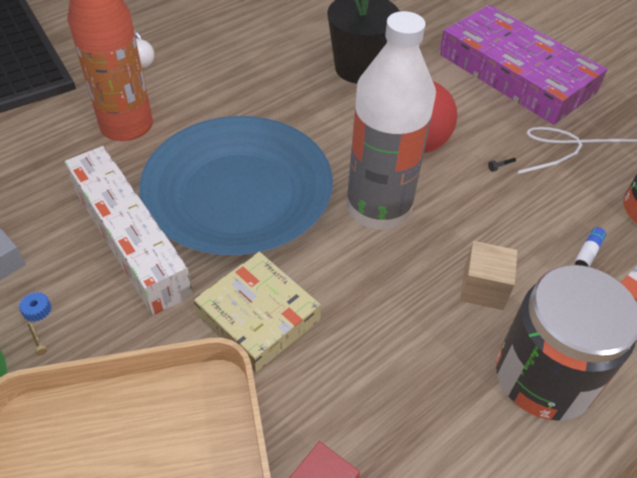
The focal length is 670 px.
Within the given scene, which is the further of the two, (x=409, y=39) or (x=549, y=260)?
(x=549, y=260)

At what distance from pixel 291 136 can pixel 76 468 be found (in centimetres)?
39.2

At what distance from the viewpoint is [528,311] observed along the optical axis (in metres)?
0.504

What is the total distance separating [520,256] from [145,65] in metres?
0.494

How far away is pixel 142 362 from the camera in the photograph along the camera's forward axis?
1.804ft

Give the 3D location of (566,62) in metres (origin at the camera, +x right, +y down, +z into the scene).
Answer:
(0.295, -0.210, 0.797)

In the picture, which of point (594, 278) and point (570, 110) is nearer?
point (594, 278)

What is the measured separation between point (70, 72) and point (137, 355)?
0.434 metres

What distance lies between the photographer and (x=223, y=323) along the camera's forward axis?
22.36 inches

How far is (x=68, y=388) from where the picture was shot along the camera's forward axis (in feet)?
1.809

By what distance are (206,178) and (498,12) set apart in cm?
44.4

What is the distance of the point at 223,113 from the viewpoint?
77.7cm

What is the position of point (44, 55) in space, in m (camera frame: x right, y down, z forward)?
(-0.331, -0.222, 0.809)

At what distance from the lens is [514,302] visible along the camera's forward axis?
0.622 m

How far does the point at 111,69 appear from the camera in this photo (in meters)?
0.670

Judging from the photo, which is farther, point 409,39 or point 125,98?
point 125,98

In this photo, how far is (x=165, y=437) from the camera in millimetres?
527
